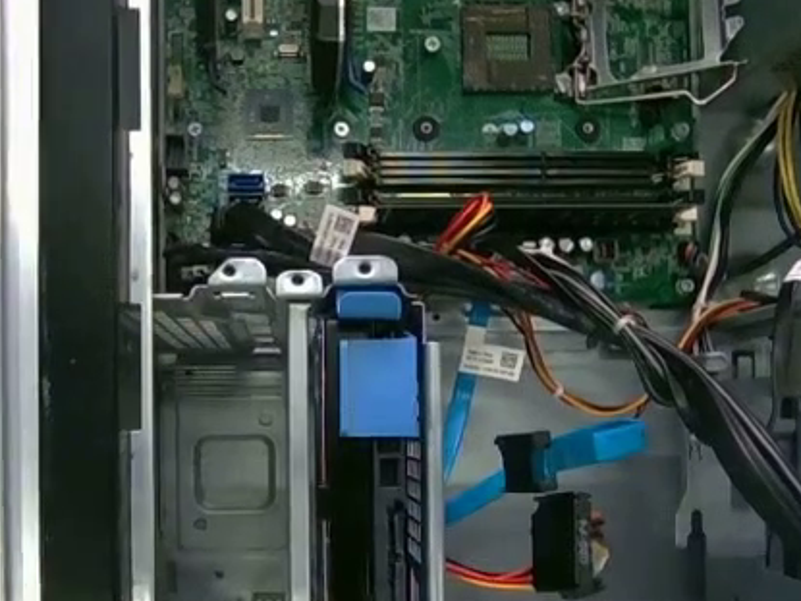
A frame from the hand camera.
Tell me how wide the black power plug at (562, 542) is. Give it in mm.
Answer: Approximately 15 millimetres.
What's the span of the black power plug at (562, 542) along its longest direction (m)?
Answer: My estimate is 0.023 metres.
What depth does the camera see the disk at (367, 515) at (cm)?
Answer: It's about 20.9 centimetres away.
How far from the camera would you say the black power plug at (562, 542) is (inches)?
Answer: I'd say 7.4 inches.
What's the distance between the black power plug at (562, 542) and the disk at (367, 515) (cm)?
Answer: About 5.1 centimetres apart.
